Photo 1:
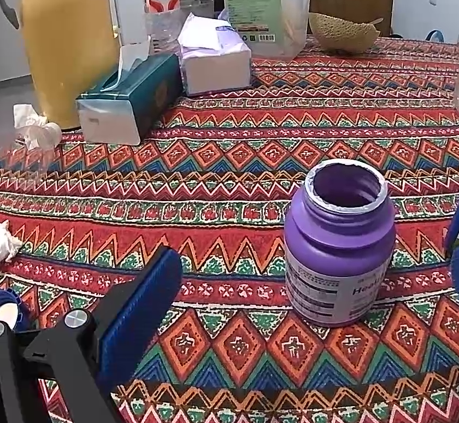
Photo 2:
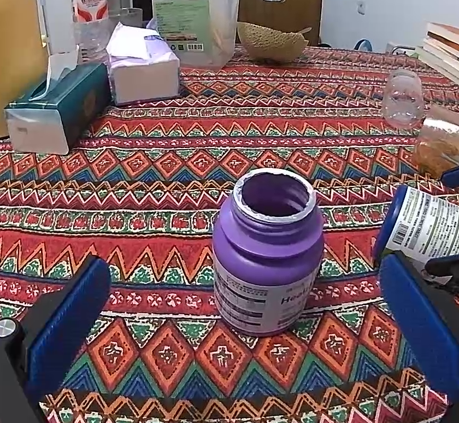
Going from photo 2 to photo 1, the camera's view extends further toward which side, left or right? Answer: left
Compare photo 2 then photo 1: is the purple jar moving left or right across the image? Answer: right
